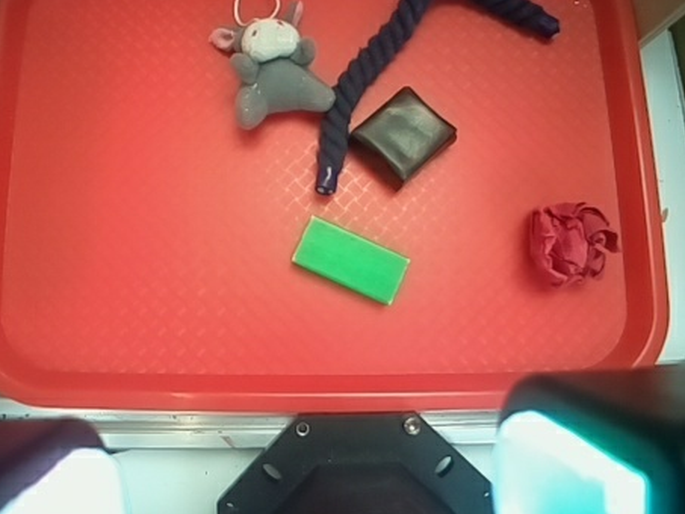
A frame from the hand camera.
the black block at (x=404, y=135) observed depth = 28.7 centimetres
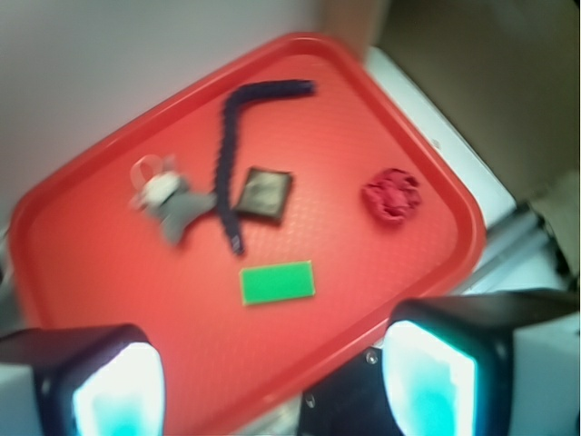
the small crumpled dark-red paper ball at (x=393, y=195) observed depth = 24.9 centimetres
